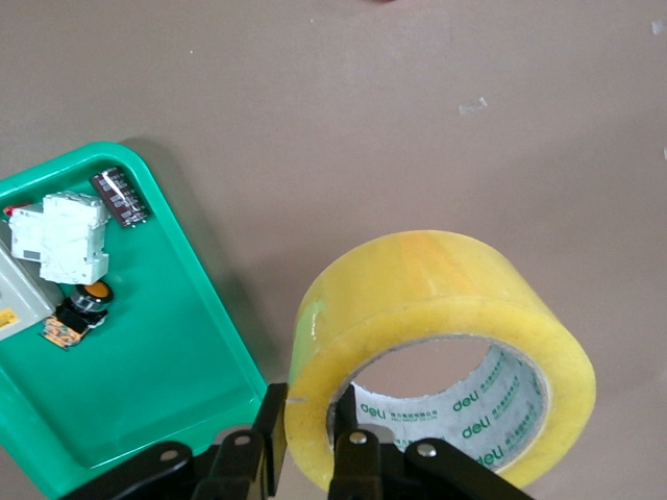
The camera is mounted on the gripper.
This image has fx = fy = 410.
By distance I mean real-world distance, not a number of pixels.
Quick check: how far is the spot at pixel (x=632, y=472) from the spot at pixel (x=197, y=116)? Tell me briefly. Best guess: 73.4 centimetres.
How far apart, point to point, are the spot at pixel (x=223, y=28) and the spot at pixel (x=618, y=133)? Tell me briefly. About 41.5 centimetres.
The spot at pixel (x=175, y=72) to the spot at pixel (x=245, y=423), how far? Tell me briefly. Roughly 36.2 centimetres in a straight line.
